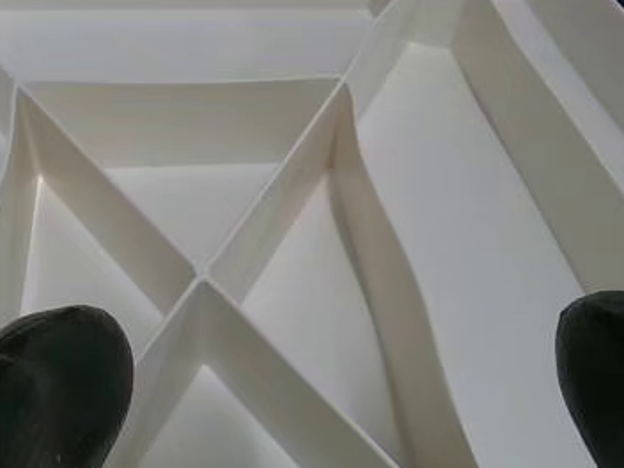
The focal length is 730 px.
Q1. How much is the distance from the crossed ribs @ (202,291) to the point at (273,146)?
1. 6.1 centimetres 2. 3.0 centimetres
A1. 1.

Q2. Seen from the camera, which is farther off, the point at (256,27) or the crossed ribs @ (202,291)?
1. the crossed ribs @ (202,291) 2. the point at (256,27)
A2. 2.

Q3. I want to know how far the point at (273,146) is from the camera.
1. 13.3 centimetres 2. 20.0 centimetres 3. 8.8 centimetres
A3. 2.

